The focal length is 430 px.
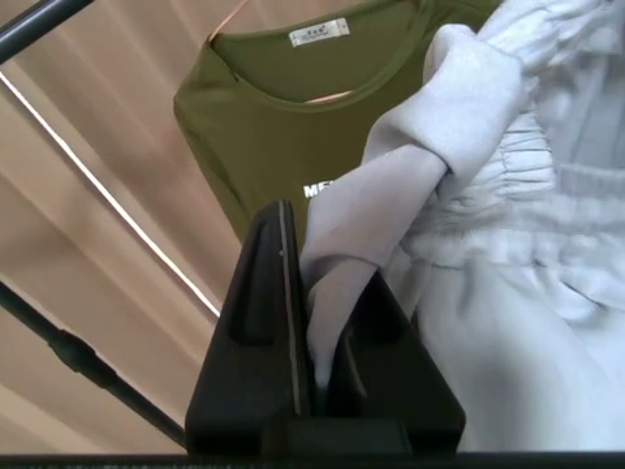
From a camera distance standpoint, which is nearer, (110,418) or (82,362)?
(82,362)

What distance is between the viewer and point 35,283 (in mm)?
692

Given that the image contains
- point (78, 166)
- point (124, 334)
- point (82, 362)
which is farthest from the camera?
point (124, 334)

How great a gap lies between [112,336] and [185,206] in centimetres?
30.8

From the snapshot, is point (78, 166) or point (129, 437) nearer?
point (78, 166)

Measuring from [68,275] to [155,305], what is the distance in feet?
0.59

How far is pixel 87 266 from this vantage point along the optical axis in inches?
29.26

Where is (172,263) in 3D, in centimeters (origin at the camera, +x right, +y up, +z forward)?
(-27.2, -5.6, 80.2)

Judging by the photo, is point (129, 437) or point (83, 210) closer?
point (83, 210)

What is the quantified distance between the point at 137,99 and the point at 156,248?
27.0 centimetres

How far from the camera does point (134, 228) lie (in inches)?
28.96

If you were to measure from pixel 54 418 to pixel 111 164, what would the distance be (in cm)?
58.5

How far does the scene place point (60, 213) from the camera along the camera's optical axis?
67.6 cm

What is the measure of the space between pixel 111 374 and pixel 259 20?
57.1 cm

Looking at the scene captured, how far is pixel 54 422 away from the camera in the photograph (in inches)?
33.82

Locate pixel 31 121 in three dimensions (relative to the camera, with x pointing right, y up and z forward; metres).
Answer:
(-0.417, 0.168, 0.589)

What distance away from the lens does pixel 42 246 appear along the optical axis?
2.247 ft

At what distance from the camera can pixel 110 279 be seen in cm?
77.7

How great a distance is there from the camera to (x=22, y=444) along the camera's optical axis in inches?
33.71

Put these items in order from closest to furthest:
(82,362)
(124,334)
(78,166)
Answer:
(82,362)
(78,166)
(124,334)

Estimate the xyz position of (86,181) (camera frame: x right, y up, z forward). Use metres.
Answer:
(-0.371, 0.087, 0.663)

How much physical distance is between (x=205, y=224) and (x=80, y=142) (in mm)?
267

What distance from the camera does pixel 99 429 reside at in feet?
3.02
